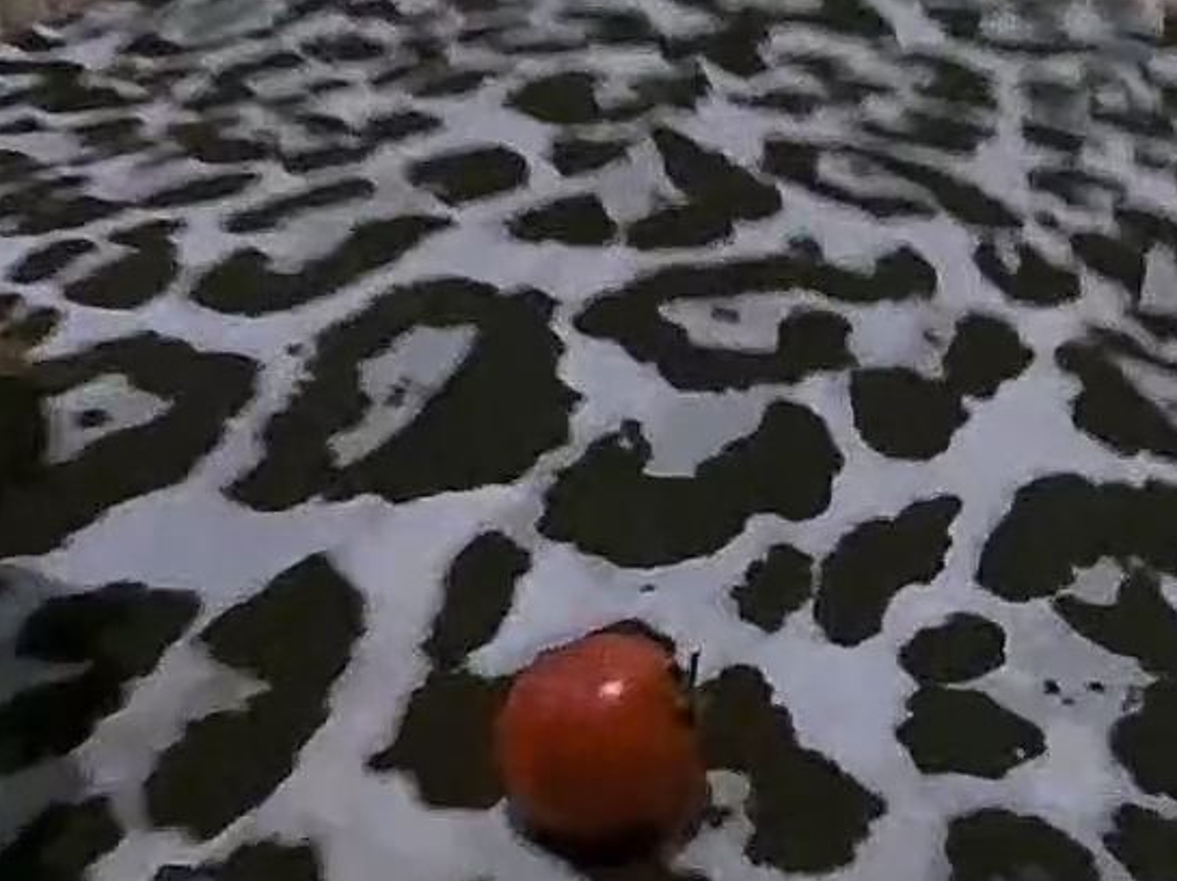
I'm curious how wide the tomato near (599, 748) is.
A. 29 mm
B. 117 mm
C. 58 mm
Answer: A
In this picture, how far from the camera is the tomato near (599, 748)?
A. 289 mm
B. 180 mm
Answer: B
